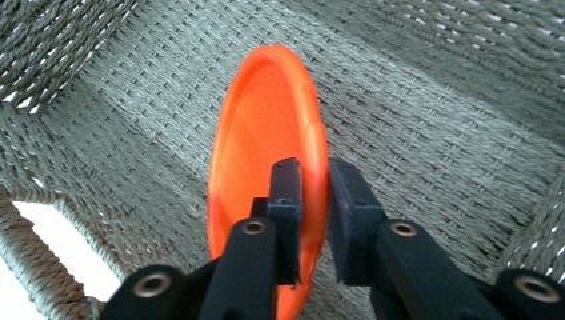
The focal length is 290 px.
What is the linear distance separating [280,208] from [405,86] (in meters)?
0.187

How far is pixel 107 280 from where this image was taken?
9.17 inches

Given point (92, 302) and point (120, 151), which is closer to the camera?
point (92, 302)

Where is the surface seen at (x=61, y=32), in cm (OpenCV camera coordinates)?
(-19.3, -11.1, 25.2)

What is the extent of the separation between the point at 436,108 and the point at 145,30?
273mm

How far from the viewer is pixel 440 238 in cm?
19.0

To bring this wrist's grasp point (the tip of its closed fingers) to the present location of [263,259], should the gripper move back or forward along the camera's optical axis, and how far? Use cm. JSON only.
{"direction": "back", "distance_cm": 5.4}

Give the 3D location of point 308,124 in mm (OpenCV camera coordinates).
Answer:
(9, -12, 95)

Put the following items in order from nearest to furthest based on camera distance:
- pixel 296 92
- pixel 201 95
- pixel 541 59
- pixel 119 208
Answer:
pixel 296 92
pixel 541 59
pixel 119 208
pixel 201 95

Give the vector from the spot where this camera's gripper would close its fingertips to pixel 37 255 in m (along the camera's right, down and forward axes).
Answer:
(-0.113, 0.034, 0.010)

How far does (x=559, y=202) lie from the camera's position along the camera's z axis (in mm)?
167

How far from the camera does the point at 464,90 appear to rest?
0.687 feet

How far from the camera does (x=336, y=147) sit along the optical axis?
0.220 meters

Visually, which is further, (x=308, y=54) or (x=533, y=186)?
(x=308, y=54)

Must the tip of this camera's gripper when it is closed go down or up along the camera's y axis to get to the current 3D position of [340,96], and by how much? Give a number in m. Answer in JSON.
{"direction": "up", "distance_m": 0.056}

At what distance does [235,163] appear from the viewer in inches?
8.40

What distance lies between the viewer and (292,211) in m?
0.073

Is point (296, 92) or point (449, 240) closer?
point (296, 92)

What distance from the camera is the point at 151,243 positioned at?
8.15 inches

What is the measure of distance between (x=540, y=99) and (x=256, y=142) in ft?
0.649

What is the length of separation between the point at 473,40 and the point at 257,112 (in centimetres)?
15.9

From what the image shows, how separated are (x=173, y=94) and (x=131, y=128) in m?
0.049

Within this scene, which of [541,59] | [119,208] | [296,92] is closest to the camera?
[296,92]

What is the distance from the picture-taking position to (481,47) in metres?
0.201

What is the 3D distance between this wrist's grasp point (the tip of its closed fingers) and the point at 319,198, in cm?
2.5

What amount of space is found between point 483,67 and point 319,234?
0.673 feet

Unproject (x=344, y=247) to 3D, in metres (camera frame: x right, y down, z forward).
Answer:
(0.016, 0.022, 0.074)
